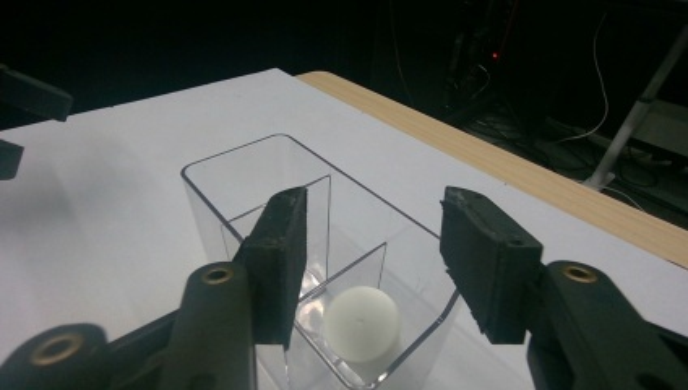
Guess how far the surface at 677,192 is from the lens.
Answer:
About 1391 millimetres.
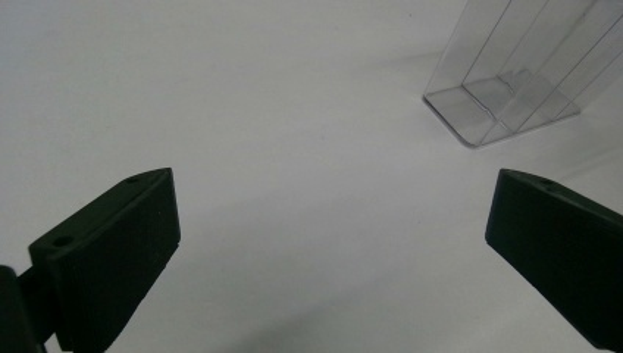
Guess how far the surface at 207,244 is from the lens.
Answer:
About 159 millimetres.
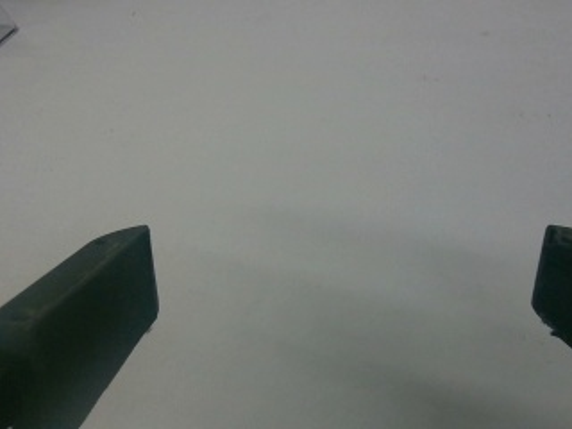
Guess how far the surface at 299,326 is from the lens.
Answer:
About 145 millimetres.
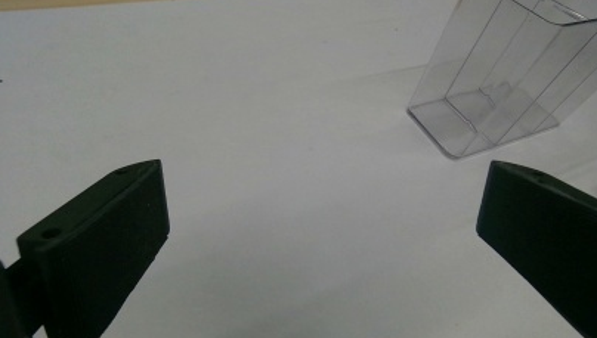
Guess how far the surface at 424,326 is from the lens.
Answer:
About 157 millimetres.
